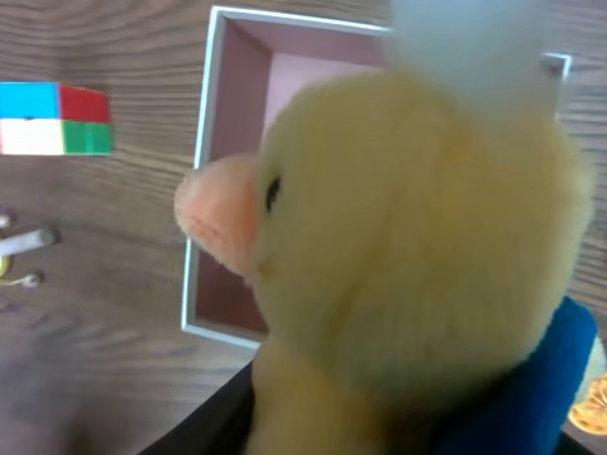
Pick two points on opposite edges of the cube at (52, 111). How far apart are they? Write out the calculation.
Physical size ≈ 5.0 cm
Endpoints: (52, 82), (52, 154)
Size in the image = 154 − 82 = 72 px
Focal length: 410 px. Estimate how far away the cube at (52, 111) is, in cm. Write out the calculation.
Depth = focal length × physical size / size in the image = 410 × 5.0 / 72 = 28.5 cm
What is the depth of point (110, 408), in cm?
38.4
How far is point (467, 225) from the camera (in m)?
0.06
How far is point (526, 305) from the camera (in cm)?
6.2
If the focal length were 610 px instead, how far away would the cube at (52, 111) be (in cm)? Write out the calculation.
Depth = focal length × physical size / size in the image = 610 × 5.0 / 72 = 42.4 cm
